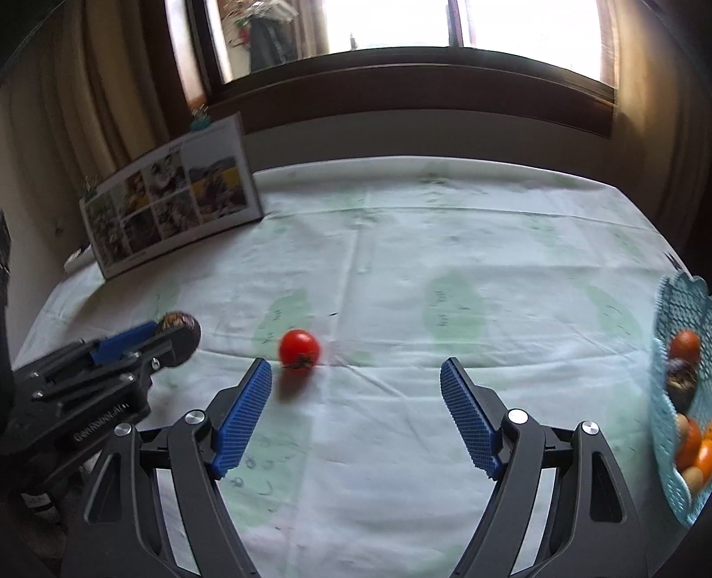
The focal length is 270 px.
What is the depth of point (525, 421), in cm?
6.5
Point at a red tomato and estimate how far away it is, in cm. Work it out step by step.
Pixel: (300, 350)
Edges: (278, 349), (320, 349)
Apparent size = 320 - 278 = 42 px
Real size: about 2.5 cm
Depth = focal length * real size / apparent size = 270 * 2.5 / 42 = 16.1 cm
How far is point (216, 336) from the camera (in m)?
0.20
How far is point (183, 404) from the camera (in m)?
0.15
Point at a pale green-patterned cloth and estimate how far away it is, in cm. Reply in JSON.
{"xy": [409, 263], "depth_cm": 22.2}
